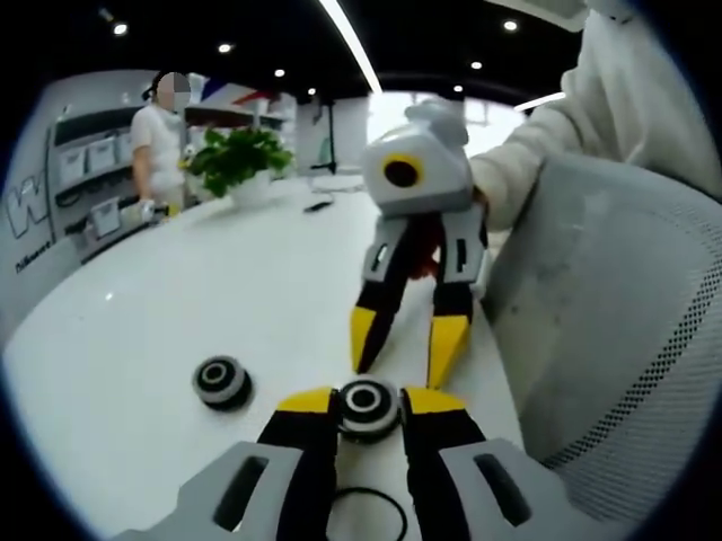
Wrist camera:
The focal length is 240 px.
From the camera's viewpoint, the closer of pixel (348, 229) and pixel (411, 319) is pixel (411, 319).
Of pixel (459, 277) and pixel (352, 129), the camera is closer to pixel (459, 277).
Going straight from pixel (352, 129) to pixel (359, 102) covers 27 inches.
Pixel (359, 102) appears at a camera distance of 167 inches.
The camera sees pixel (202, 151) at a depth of 22 inches.
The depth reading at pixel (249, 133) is 24 inches.
